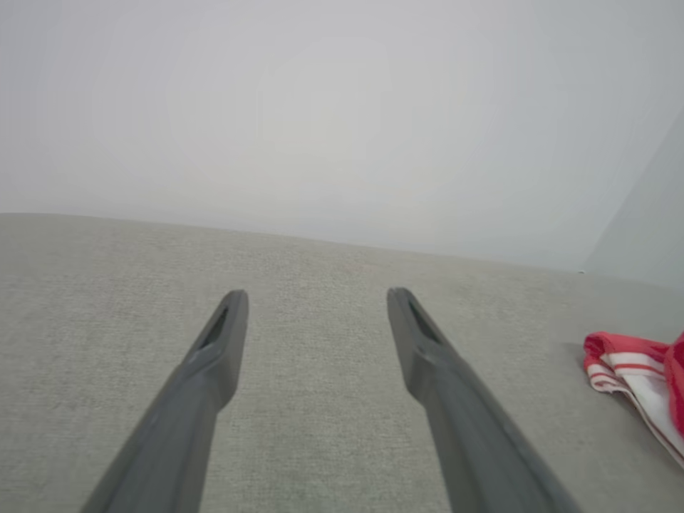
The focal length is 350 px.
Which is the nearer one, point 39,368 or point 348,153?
point 39,368

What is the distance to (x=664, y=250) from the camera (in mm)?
788

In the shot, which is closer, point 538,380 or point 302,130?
point 538,380

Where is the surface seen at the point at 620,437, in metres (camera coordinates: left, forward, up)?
(-0.184, 0.237, -0.119)

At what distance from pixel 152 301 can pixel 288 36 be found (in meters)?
0.35

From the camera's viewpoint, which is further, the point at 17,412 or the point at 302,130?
the point at 302,130

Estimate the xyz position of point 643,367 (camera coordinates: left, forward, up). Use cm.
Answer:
(-22.6, 27.0, -8.3)

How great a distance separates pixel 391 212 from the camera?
1.903ft

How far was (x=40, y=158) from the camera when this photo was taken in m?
0.43

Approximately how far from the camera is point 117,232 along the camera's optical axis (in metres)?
0.34

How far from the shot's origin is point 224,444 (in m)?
0.18

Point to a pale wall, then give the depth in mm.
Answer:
(320, 107), 472 mm

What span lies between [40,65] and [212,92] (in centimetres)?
20.3

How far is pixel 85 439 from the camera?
0.17 meters

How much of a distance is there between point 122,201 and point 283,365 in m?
0.40

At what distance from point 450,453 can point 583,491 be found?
202mm

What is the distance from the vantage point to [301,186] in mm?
525

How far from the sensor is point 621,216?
0.71 metres
